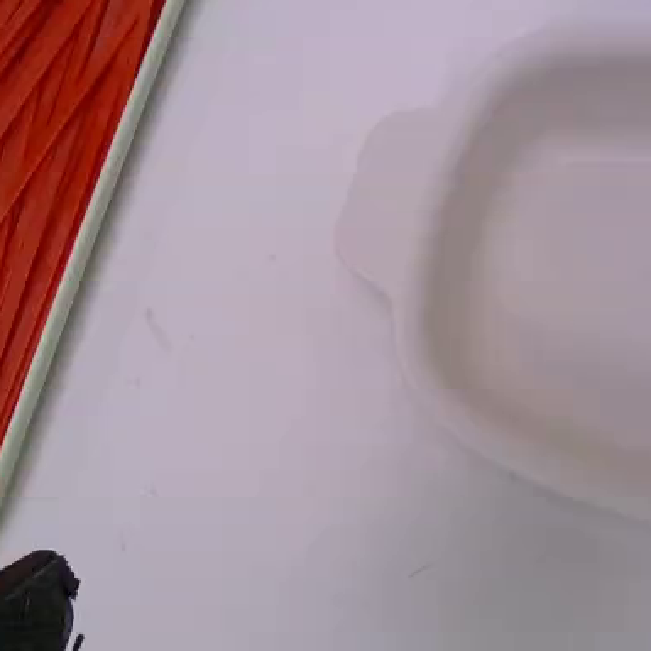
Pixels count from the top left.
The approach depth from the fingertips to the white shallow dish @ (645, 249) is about 15.3 cm.
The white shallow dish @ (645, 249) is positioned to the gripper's right.
